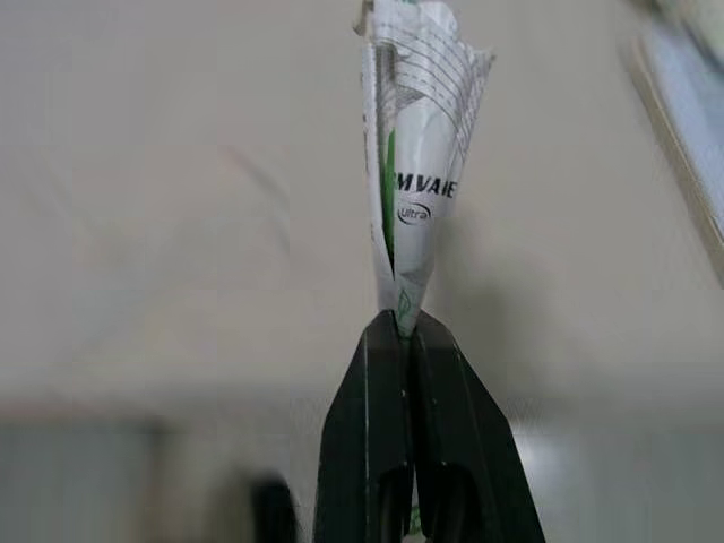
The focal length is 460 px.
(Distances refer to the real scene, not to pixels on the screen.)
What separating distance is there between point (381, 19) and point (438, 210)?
0.041m

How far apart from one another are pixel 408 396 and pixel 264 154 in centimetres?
37.1

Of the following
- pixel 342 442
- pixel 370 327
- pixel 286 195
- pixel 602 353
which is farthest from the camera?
pixel 286 195

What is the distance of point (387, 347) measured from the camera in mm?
82

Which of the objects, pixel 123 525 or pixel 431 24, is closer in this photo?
pixel 431 24

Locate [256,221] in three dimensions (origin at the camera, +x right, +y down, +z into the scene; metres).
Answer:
(-0.093, -0.037, 0.397)

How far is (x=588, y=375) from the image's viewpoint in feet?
0.991

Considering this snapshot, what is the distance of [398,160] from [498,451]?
55mm

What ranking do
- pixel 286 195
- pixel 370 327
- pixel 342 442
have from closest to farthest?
pixel 342 442, pixel 370 327, pixel 286 195

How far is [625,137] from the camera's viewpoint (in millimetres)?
342

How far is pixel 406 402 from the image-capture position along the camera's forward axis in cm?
7.3

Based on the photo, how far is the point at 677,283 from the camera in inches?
11.91

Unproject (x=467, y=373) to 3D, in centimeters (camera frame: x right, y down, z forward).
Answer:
(1.8, 1.9, 7.8)

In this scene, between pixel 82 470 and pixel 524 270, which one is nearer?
pixel 524 270

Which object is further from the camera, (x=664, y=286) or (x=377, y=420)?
(x=664, y=286)

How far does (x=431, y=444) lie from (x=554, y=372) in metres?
0.270

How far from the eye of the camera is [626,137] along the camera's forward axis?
0.342m

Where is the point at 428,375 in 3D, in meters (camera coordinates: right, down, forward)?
(0.011, 0.019, 0.077)

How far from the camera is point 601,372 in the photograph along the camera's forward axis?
0.987 feet

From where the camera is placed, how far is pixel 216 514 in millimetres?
778

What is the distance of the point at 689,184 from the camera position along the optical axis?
1.055ft

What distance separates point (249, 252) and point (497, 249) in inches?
7.94
